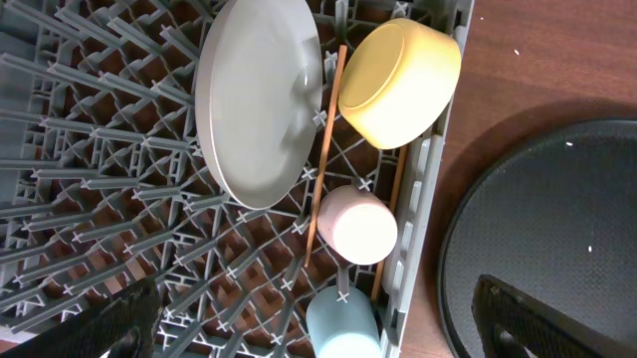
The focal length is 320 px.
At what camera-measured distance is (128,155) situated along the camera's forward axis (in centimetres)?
39.1

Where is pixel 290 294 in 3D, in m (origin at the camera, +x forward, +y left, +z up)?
(0.383, 0.034, -0.137)

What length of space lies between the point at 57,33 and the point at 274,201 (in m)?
0.322

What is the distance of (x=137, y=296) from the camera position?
8.4 centimetres

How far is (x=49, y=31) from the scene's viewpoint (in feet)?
1.266

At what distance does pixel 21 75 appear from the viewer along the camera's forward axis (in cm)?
36.2

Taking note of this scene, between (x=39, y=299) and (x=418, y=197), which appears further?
(x=39, y=299)

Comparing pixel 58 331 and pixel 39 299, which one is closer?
pixel 58 331

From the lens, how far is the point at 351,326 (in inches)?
11.54

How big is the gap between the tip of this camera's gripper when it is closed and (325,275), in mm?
301

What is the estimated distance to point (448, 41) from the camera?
256 mm

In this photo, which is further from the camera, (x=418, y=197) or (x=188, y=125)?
(x=188, y=125)

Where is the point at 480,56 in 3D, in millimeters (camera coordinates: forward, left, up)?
(370, -186, 143)

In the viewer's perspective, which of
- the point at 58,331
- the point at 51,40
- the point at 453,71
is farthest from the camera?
the point at 51,40

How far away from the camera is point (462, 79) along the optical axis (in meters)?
0.372

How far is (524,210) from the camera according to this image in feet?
1.205

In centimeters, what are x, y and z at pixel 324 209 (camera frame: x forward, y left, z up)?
(32.6, -0.6, -3.0)

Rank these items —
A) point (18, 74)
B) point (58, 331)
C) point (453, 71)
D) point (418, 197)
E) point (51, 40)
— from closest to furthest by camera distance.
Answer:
point (58, 331) → point (453, 71) → point (418, 197) → point (18, 74) → point (51, 40)

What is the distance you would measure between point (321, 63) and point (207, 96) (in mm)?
191

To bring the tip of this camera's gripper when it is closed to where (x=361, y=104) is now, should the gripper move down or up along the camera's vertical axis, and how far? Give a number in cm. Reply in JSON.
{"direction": "up", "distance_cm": 9.7}

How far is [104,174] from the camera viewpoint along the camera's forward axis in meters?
0.396

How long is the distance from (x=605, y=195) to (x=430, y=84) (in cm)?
27.7

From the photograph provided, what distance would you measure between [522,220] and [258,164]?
0.994 feet

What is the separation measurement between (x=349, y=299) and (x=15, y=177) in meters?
0.420

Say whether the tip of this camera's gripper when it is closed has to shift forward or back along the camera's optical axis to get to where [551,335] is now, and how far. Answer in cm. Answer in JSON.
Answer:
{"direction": "back", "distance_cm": 3.1}

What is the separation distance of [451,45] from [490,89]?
0.483 ft

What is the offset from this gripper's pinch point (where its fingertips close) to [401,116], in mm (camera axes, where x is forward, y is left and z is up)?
(168, -68, 85)
